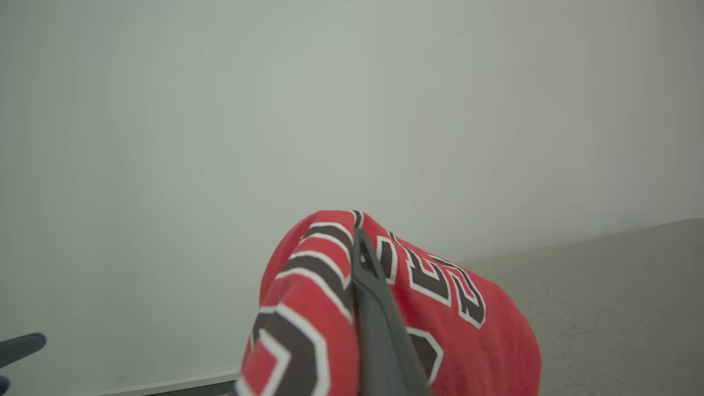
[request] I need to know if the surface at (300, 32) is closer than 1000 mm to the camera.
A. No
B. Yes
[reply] B
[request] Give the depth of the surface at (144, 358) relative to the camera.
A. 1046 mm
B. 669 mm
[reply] B
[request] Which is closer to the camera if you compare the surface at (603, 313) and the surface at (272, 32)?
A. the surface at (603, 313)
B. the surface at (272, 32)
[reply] A
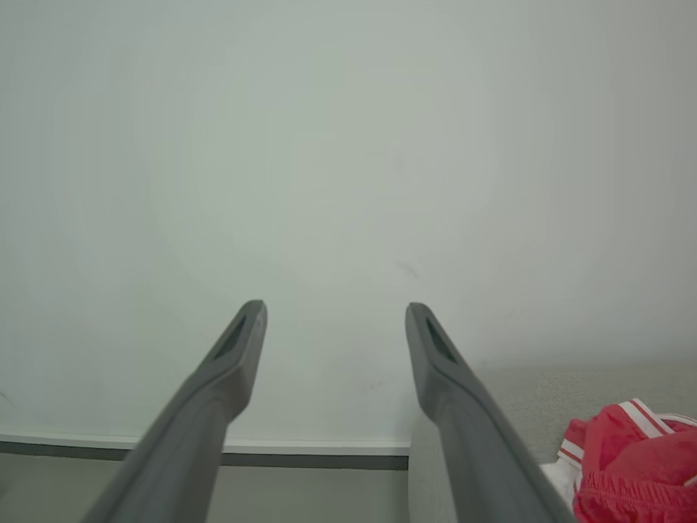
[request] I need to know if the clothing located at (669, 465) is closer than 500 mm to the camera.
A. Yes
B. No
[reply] A
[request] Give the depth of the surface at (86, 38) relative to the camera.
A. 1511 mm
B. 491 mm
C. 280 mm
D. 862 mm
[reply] B
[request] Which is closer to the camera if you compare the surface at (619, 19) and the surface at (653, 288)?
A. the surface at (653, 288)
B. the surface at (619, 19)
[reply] B
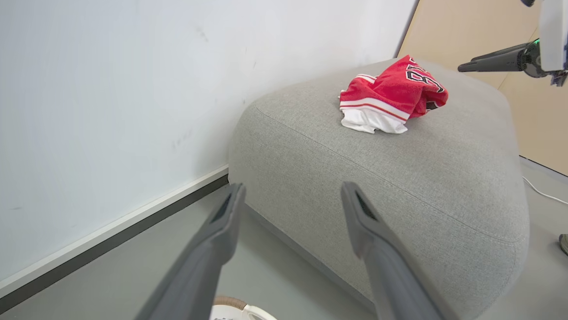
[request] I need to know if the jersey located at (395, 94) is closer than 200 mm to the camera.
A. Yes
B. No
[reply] B
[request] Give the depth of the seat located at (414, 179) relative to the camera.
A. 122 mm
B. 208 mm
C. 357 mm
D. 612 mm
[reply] C
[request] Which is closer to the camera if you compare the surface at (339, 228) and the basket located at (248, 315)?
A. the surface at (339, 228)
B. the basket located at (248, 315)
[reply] B
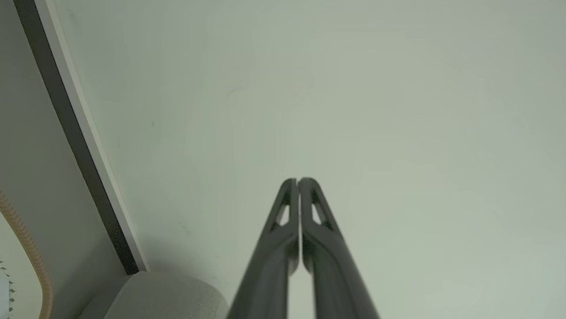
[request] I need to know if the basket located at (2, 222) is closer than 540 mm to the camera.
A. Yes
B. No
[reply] A
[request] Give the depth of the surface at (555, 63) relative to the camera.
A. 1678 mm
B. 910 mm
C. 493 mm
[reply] C
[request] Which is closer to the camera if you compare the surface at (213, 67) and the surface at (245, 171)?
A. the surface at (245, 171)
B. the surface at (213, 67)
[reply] B
